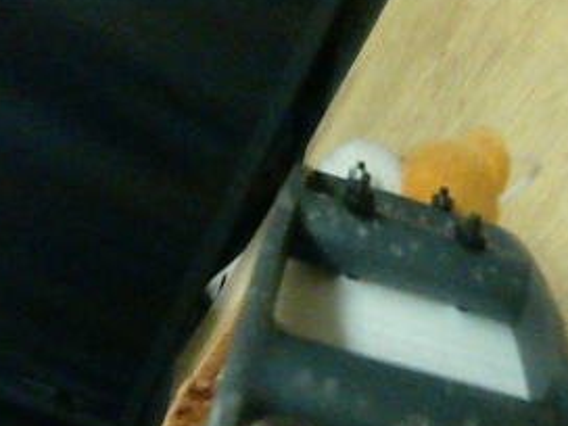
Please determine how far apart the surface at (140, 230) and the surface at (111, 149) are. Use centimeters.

7.9cm or so.

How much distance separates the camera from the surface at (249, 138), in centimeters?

58.4cm.

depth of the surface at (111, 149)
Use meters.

The camera is 0.565m from the surface at (111, 149).

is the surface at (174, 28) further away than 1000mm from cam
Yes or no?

No.

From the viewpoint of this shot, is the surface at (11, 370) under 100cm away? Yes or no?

Yes.

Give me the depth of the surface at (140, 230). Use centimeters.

59.8cm or so.

